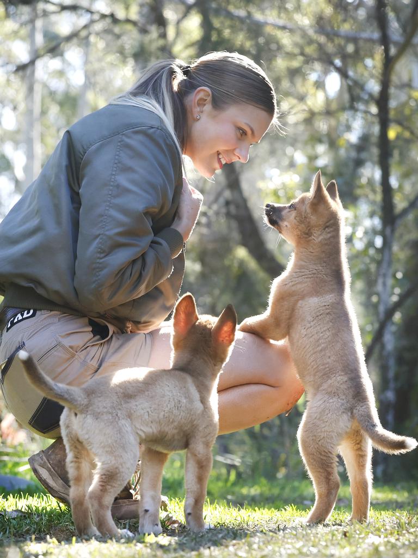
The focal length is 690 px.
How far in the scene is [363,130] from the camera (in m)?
13.1

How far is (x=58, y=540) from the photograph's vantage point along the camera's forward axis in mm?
3238

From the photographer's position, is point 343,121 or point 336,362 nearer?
point 336,362

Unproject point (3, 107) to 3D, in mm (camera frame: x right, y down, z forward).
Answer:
(-7679, -6418, 25938)

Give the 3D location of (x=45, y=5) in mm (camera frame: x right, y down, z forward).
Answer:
(-3024, -5064, 12875)

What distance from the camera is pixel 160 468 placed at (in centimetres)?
343

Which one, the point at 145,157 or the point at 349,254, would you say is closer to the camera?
the point at 145,157

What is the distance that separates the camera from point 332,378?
395 cm

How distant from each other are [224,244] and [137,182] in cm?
763

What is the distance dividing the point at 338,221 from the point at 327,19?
6.91 m

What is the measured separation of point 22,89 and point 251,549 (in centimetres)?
2413

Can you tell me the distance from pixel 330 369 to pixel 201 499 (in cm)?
114

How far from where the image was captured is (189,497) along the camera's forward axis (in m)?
3.27

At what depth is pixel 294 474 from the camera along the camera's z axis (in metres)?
9.32

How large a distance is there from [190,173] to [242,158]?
596 millimetres

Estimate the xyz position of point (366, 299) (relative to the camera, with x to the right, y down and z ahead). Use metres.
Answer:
(2.87, 0.37, 12.69)

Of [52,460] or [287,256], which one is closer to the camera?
[52,460]

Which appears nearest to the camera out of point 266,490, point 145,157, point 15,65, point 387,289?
point 145,157

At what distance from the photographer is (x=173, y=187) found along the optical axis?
148 inches

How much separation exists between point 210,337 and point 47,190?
3.87 feet

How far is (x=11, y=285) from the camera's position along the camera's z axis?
3.82 meters

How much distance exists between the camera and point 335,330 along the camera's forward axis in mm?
4180

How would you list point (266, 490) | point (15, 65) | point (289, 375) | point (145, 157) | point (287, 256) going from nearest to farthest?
point (145, 157), point (289, 375), point (266, 490), point (15, 65), point (287, 256)
